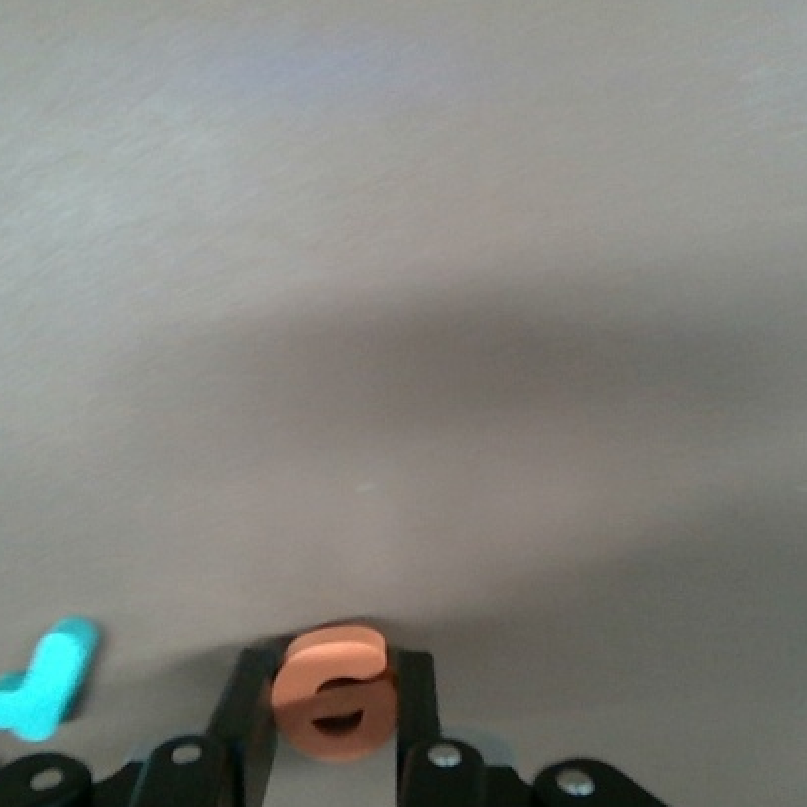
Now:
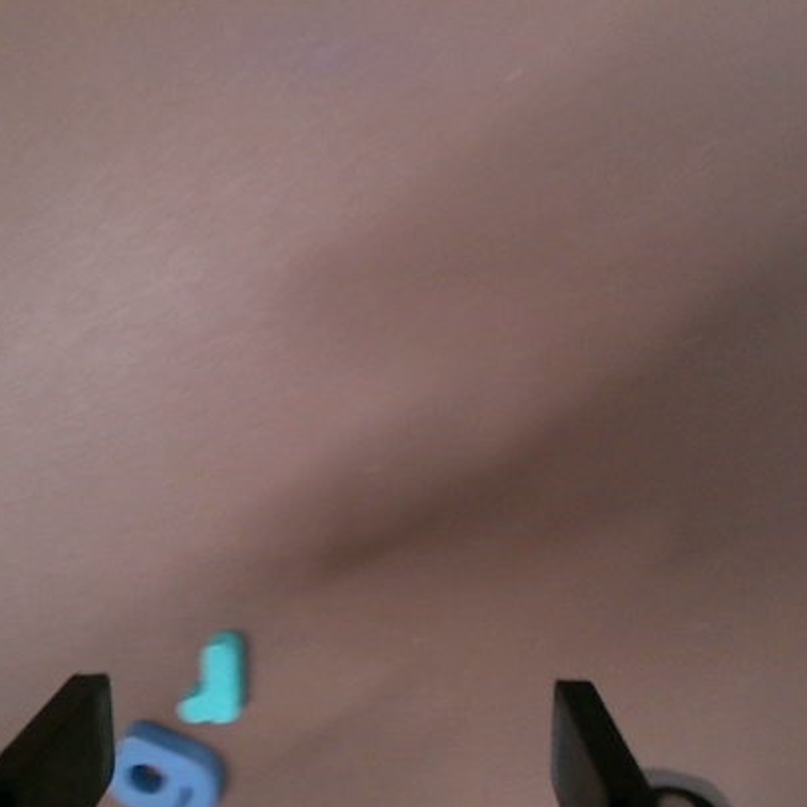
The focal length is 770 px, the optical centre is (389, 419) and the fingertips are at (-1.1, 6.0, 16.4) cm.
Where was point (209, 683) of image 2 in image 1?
[34, 679]
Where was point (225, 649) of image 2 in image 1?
[72, 643]
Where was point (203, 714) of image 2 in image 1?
[8, 719]
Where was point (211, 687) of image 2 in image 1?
[34, 685]
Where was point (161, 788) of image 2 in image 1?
out of view
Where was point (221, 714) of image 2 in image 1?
[31, 727]
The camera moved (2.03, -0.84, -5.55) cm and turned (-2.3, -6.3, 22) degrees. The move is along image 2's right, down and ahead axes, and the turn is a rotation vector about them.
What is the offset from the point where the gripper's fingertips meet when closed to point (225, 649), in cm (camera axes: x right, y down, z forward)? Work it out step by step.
Match in image 1: (72, 643)
Lens distortion: small
With the camera's turn undone = (72, 643) rotated by (2.3, 6.3, -22) degrees = (263, 686)
Parallax in x = 263 - 225 = 38 px
Pixels from centre = 263 - 389 = -126 px
Depth = (focal length × move right - pixels from centre × move ahead) / parallax = (770 × 2.03 - (-126) × (-5.55)) / 38 = (1563.1 - 699.3) / 38 = 863.8 / 38 = 22.7 cm
Right of the camera = (x - centre x) × depth / focal length = (225 - 389) × 22.7 / 770 = -4.8 cm
Down from the camera = (y - centre y) × depth / focal length = (649 - 419) × 22.7 / 770 = 6.8 cm
Offset = (right, down, depth) - fingertips = (-4.8, 6.8, 22.7) - (-1.1, 6.0, 16.4) = (-3.7, 0.8, 6.3) cm
Is that point where the fingertips would close? no
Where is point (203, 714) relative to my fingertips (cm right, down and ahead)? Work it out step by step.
Match in image 1: (8, 719)
Lens distortion: small
With the camera's turn undone = (8, 719) rotated by (2.3, 6.3, -22) degrees = (236, 772)
Parallax in y = 772 - 714 = 58 px
Pixels from centre = 772 - 419 = 353 px
Depth = (focal length × move down - pixels from centre × move ahead) / parallax = (770 × (-0.84) - 353 × (-5.55)) / 58 = (-646.8 - (-1959.15)) / 58 = 1312.35 / 58 = 22.6 cm
Right of the camera = (x - centre x) × depth / focal length = (203 - 389) × 22.6 / 770 = -5.5 cm
Down from the camera = (y - centre y) × depth / focal length = (714 - 419) × 22.6 / 770 = 8.7 cm
Offset = (right, down, depth) - fingertips = (-5.5, 8.7, 22.6) - (-1.1, 6.0, 16.4) = (-4.4, 2.7, 6.2) cm
Is that point where the fingertips would close? no
